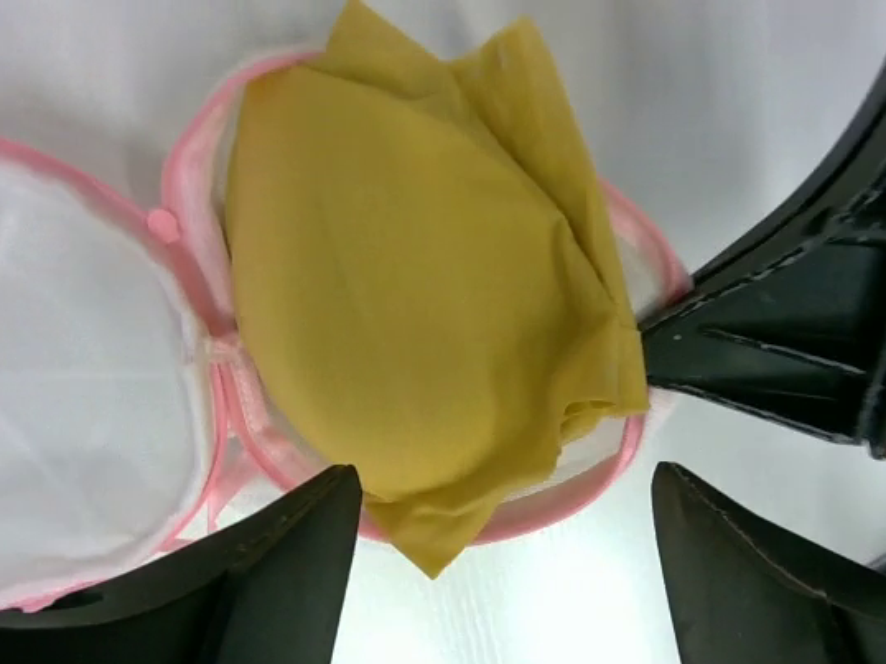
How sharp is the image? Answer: It is somewhat soft and slightly blurry, though the main shapes are clear.
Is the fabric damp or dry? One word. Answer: Unknown
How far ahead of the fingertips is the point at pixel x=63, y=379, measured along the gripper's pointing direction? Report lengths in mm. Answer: 61
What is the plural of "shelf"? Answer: Shelves
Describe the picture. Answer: A mustard-yellow cloth lies over a white, pink-edged item on a pale surface, with black gripper parts around the edges.
